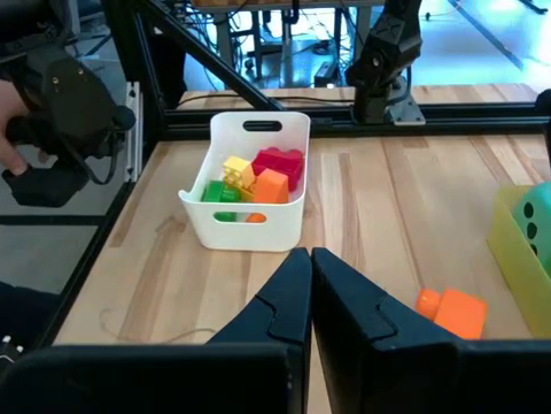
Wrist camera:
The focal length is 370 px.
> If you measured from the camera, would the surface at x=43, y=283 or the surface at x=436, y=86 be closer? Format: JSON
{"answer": "surface at x=436, y=86"}
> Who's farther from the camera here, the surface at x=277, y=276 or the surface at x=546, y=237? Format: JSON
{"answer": "surface at x=546, y=237"}
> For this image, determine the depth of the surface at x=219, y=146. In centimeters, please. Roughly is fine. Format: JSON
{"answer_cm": 53}
